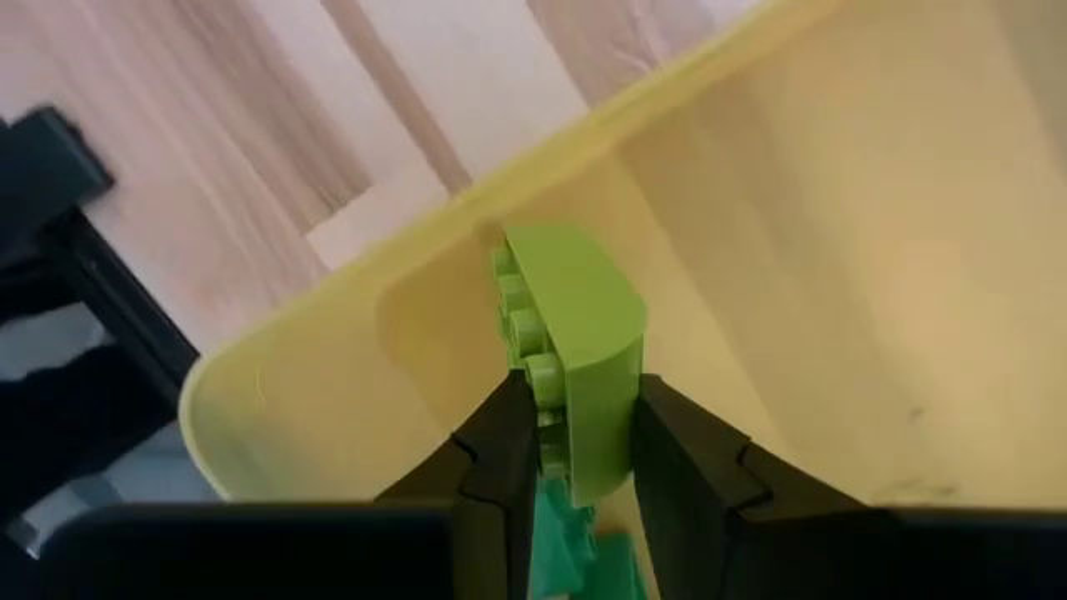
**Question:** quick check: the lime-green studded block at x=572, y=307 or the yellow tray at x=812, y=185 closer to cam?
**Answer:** lime-green studded block

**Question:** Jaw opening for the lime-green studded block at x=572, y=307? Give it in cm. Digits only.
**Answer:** 1.9

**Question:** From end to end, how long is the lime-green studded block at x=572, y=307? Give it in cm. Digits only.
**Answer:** 6.1

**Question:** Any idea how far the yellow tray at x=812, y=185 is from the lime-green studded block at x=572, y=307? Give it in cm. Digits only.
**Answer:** 8.3

